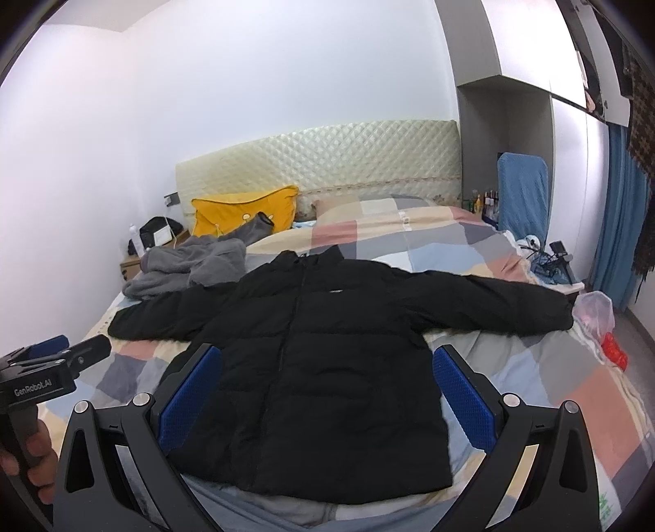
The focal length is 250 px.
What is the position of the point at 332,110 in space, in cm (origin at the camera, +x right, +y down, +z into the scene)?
(4.0, -89.8, 118.5)

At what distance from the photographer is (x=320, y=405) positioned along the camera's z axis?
348 mm

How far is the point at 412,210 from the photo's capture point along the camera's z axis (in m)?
1.049

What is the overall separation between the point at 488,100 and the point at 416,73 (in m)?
0.462

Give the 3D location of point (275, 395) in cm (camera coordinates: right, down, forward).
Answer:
(-8.1, 20.0, 36.9)

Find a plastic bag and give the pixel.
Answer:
(597, 315)

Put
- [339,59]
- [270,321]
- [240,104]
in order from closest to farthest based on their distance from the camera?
[270,321]
[339,59]
[240,104]

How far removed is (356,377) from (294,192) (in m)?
1.047

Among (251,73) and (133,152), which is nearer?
(251,73)

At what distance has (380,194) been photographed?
1.276 metres

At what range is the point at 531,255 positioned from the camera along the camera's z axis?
87.2 centimetres

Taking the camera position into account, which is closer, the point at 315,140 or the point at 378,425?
the point at 378,425

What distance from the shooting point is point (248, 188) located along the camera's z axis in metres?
1.329

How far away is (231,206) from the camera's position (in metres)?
1.263

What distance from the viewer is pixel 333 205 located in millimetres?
1227

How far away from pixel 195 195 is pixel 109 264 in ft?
2.466

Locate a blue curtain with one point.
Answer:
(617,213)

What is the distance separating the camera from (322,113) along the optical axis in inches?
47.09

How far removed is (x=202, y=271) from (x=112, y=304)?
0.559 meters
